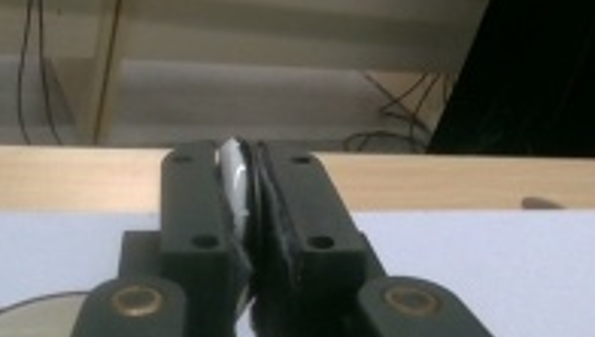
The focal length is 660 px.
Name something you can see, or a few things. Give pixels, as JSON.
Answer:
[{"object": "thin white handle", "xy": [232, 171]}]

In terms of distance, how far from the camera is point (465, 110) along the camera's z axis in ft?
4.985

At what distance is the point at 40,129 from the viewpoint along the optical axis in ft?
4.861

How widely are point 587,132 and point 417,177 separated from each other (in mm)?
1084

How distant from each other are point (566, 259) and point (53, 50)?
1.158 metres

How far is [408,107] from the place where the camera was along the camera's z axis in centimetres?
219.9

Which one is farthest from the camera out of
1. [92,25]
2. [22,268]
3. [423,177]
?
[92,25]

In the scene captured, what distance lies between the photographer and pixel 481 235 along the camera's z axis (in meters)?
0.472

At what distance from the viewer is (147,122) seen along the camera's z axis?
5.492 ft

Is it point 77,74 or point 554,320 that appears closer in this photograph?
point 554,320

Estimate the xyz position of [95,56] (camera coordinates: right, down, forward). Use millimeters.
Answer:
(-448, -250, 1406)

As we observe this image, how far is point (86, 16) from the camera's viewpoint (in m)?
1.341

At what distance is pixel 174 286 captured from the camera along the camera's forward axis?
0.073 m

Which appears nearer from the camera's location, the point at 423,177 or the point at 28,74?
the point at 423,177

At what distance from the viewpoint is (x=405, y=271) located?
16.10 inches

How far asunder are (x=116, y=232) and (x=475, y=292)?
0.700 ft

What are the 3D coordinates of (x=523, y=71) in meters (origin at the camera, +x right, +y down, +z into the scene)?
(0.460, -0.205, 1.481)

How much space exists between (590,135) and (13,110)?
1288 mm
